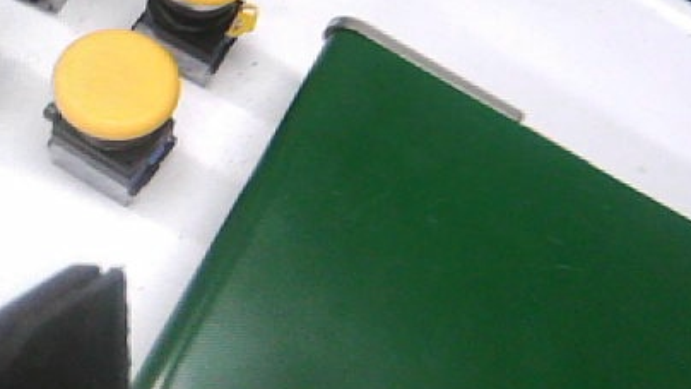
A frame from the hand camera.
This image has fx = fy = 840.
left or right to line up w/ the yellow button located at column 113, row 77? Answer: left
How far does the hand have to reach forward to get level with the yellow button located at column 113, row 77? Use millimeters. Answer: 162 millimeters
